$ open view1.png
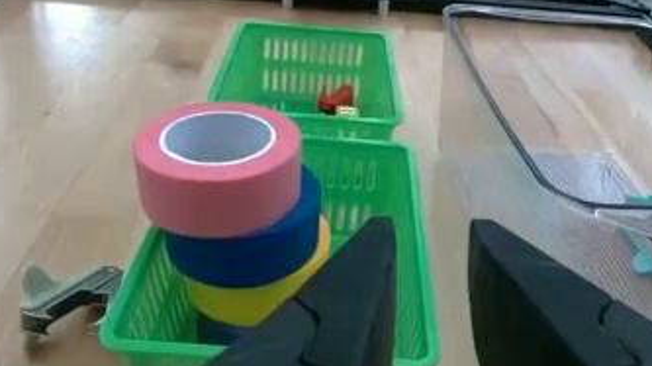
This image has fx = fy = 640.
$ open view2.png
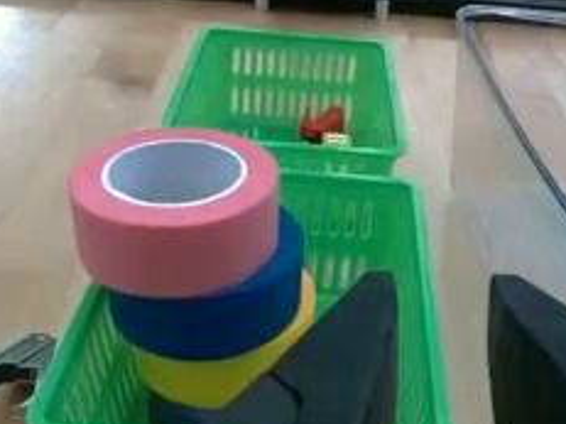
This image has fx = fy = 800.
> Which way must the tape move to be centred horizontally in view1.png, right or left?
right
